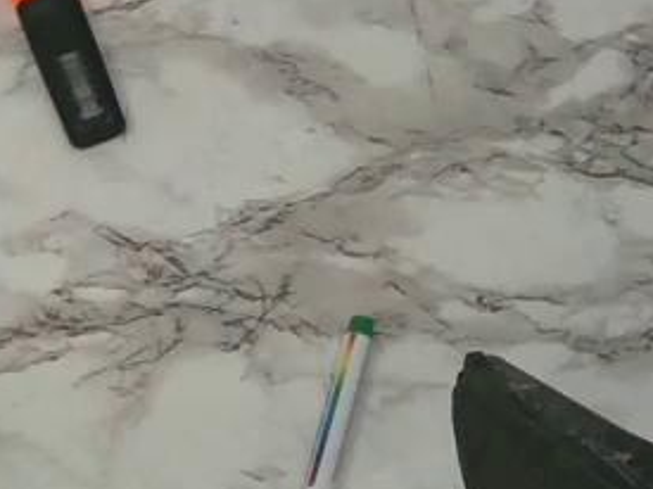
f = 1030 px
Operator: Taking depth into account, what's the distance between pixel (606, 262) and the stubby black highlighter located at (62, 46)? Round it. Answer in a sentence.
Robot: The distance is about 9 inches.
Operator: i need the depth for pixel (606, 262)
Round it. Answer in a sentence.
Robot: Pixel (606, 262) sits about 16 inches away.
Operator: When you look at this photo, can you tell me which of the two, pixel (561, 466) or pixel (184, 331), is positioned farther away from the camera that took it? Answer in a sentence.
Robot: It's pixel (184, 331).
